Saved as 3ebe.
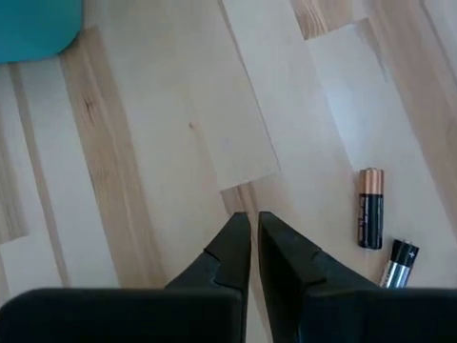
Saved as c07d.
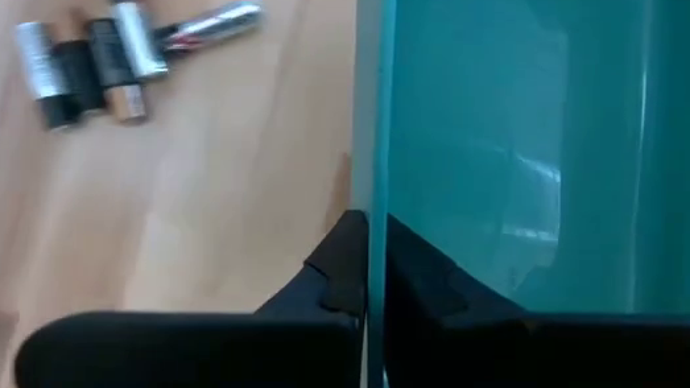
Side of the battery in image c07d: left.
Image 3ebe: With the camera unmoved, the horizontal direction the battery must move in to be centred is left.
